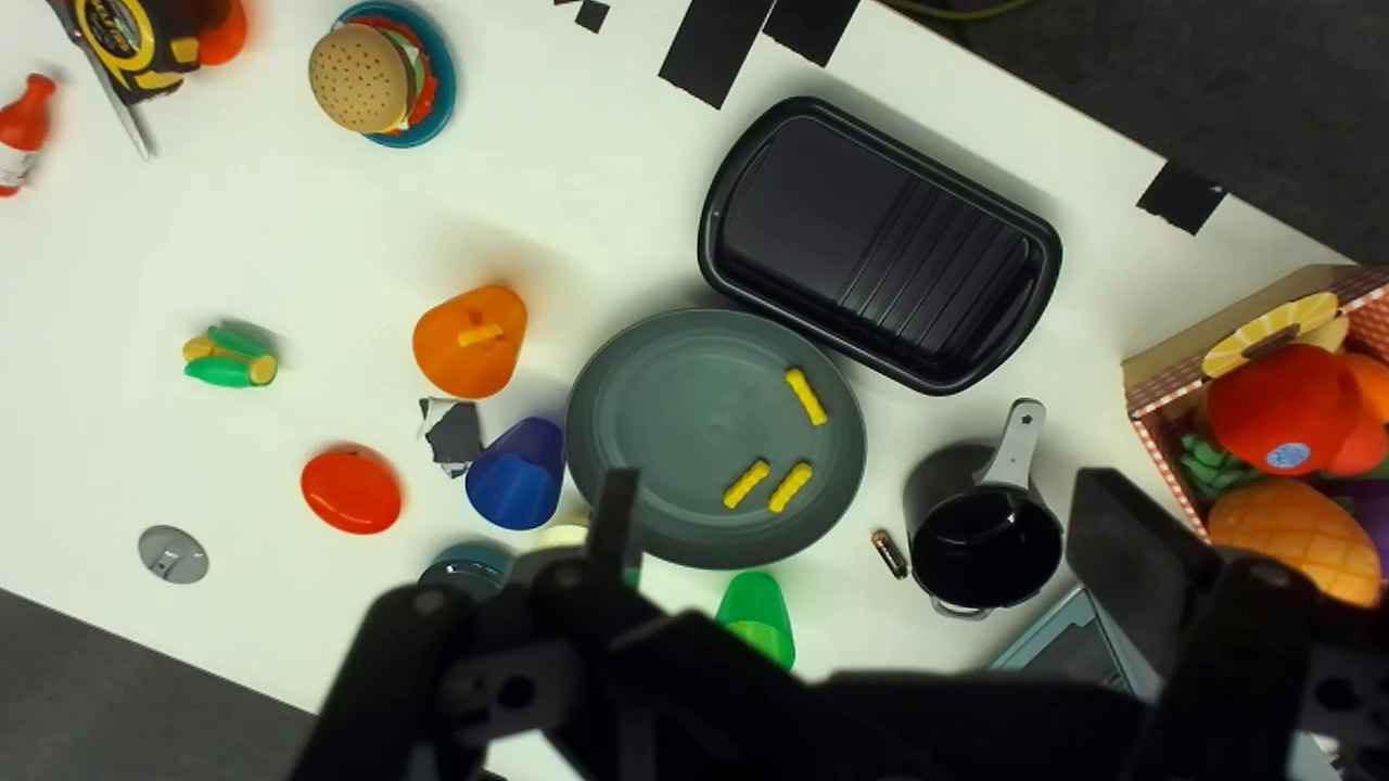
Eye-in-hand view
narrower than 10 centimeters, the plate at pixel x=673, y=412? Reply YES or NO.
Answer: NO
For my lab report, what is the width of the tray at pixel x=825, y=205, in cm?
Answer: Looks like 15.3 centimeters.
How wide should I open the fingers to get around the blue cup at pixel x=513, y=486, in cm?
Answer: That'd be about 9.1 centimeters.
Say the depth of the tray at pixel x=825, y=205. In cm, please.
Answer: Estimated at 57.9 centimeters.
Distance from the orange cup at pixel x=457, y=365 to the plate at pixel x=673, y=412, in cm?
Answer: They're about 18.9 centimeters apart.
Guess how far the blue cup at pixel x=513, y=486 is from the lens. In cm, please.
Answer: Roughly 64.9 centimeters from the viewpoint.
Okay, and how long is the tray at pixel x=825, y=205, in cm?
Answer: Around 25.8 centimeters long.
What's the distance to the table at pixel x=563, y=196 from the camera position, in cm?
Answer: Depth: 60.6 centimeters.
